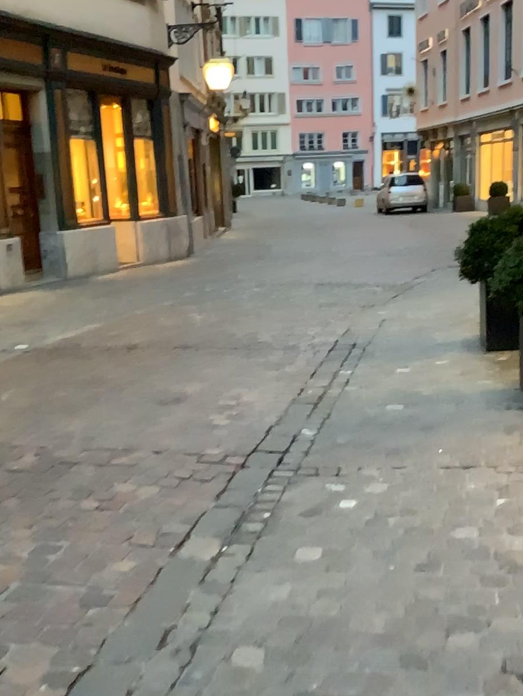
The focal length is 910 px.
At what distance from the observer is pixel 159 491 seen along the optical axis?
388cm

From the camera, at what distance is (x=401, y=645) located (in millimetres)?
2496

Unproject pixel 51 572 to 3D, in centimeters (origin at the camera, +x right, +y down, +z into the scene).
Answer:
(-71, 76, 309)

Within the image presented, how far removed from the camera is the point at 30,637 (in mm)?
2667

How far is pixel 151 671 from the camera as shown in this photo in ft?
8.06

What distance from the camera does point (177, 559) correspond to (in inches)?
125

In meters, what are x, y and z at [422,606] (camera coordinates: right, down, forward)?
(0.49, 0.78, 2.71)

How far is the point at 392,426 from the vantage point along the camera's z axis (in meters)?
4.71

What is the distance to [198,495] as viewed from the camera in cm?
383

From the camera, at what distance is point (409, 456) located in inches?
165

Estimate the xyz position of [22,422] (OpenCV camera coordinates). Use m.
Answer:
(-1.27, 0.40, 4.89)

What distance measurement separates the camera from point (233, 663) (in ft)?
8.12
